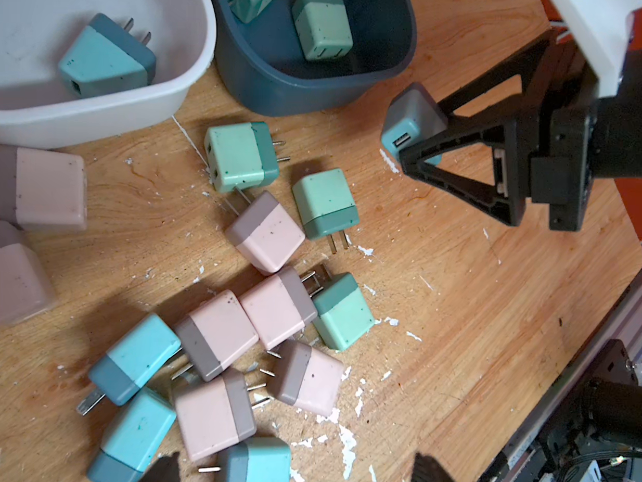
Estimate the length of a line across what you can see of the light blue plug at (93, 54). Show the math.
Actual size ≈ 5.2 cm
Edges: (59, 61), (146, 45)
Apparent size = √((146 - 59)² + (61 - 45)²) = 88 px
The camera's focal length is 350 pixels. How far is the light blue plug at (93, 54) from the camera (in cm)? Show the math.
Depth = focal length × actual size / apparent size = 350 × 5.2 / 88 = 20.7 cm
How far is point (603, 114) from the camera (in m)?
0.168
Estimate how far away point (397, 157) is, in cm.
25.0
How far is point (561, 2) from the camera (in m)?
0.149
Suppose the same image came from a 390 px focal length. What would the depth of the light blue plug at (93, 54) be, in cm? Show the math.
Depth = focal length × actual size / apparent size = 390 × 5.2 / 88 = 23.0 cm
